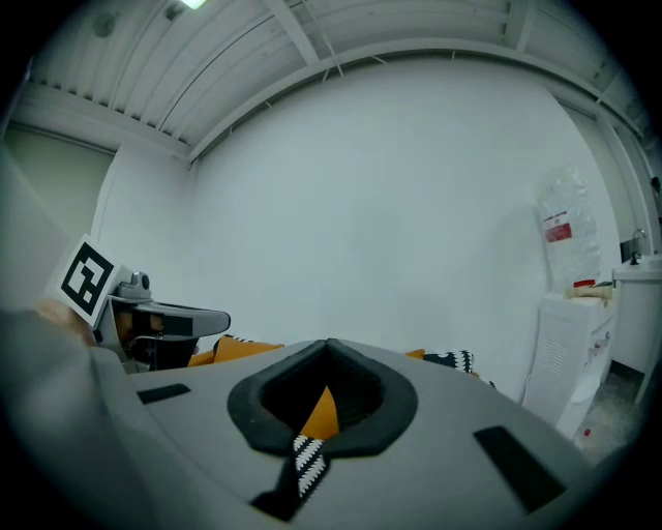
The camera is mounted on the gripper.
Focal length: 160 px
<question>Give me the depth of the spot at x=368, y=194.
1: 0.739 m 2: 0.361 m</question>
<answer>1: 0.739 m</answer>
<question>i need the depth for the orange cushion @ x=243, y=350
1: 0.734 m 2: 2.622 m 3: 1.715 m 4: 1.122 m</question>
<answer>1: 0.734 m</answer>
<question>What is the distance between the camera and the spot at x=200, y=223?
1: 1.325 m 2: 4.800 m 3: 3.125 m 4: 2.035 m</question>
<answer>1: 1.325 m</answer>
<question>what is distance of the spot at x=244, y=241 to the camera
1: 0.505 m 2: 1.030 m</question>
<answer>2: 1.030 m</answer>
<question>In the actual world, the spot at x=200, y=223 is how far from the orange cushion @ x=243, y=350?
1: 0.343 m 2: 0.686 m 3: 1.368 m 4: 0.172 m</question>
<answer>3: 1.368 m</answer>
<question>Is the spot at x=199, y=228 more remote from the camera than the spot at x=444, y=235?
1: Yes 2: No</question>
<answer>1: Yes</answer>
